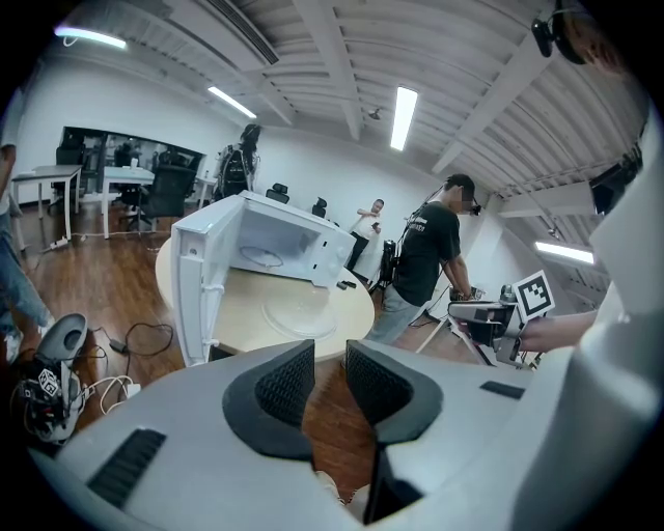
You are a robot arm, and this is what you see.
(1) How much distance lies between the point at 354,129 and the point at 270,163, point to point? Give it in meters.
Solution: 2.17
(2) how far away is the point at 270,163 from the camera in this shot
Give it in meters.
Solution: 3.34
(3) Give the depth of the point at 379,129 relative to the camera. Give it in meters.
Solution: 2.46
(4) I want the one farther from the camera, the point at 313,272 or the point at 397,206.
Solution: point at 397,206
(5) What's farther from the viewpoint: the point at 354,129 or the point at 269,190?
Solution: point at 269,190
